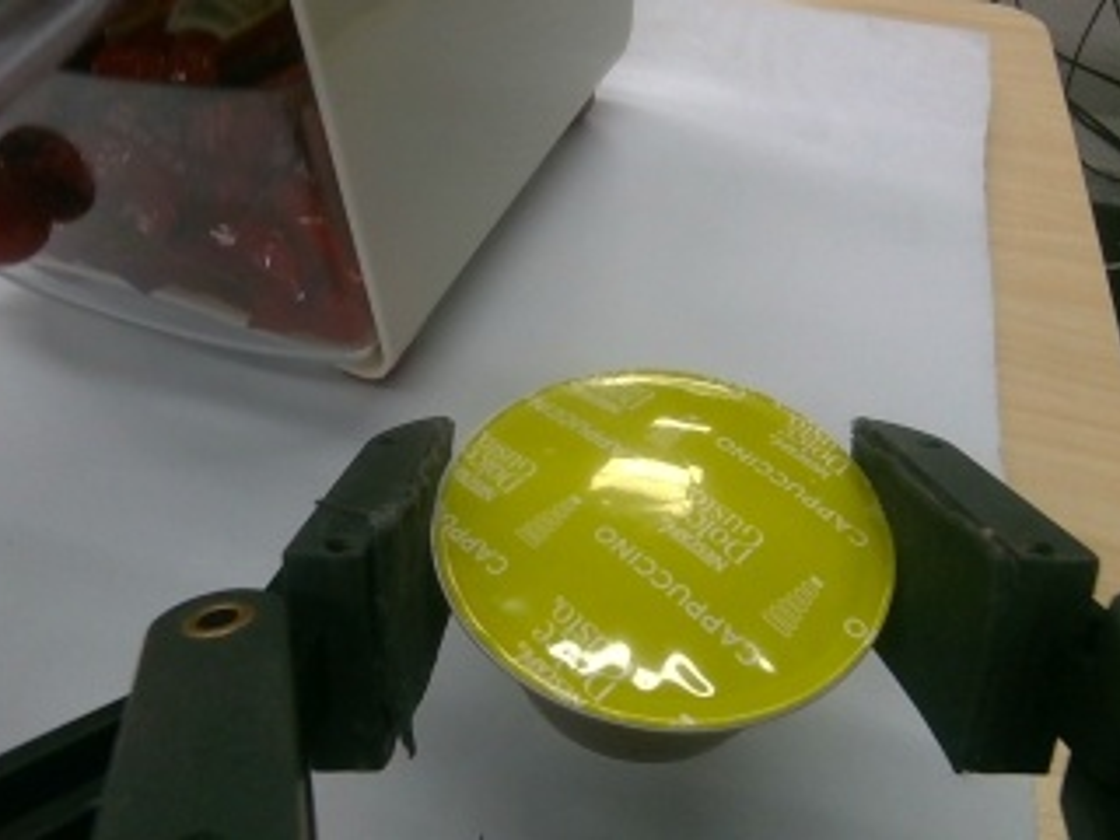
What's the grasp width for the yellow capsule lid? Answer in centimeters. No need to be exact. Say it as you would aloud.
five centimetres

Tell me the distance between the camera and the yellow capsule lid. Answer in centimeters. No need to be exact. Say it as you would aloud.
nine centimetres

